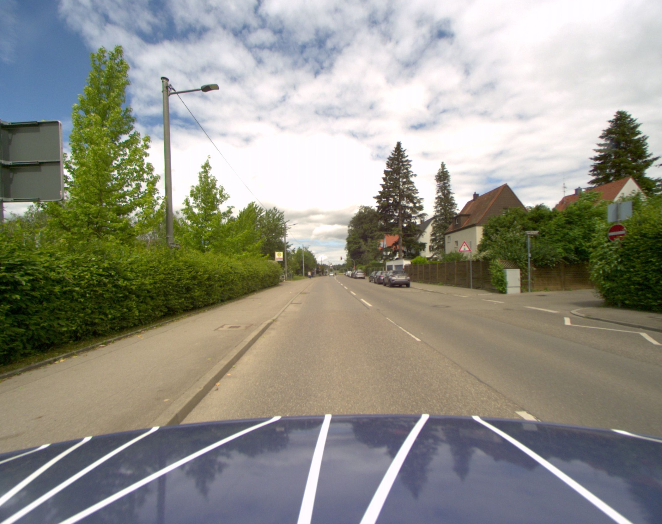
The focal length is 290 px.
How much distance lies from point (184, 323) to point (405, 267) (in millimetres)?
31101

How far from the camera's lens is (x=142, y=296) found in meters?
7.67

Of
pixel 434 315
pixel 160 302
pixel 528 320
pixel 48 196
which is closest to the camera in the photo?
pixel 48 196

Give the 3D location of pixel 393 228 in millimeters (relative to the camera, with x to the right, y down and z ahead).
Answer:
(12034, -6375, 56131)

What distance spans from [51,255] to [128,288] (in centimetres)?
167

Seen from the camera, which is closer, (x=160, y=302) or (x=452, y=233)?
(x=160, y=302)

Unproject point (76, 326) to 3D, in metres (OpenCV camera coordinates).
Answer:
(-5.05, 1.29, 5.63)

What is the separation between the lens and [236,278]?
15179 mm

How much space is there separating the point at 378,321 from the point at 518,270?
11.7 meters

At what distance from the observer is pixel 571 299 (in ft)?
47.3

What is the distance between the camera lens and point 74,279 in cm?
560

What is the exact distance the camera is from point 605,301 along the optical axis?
10.1 m

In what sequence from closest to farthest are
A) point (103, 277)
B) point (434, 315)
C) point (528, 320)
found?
point (103, 277)
point (528, 320)
point (434, 315)

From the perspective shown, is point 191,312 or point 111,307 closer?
point 111,307

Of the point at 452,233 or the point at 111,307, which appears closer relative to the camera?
the point at 111,307

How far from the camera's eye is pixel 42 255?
554 cm

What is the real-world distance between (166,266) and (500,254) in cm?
1720

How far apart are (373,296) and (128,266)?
14.1 metres

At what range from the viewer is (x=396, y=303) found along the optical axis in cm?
1434

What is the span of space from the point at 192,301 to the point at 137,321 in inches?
111

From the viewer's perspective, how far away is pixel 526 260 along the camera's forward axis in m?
16.2

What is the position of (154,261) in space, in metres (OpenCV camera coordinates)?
(-5.19, 0.00, 8.39)

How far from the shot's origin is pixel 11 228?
477 cm
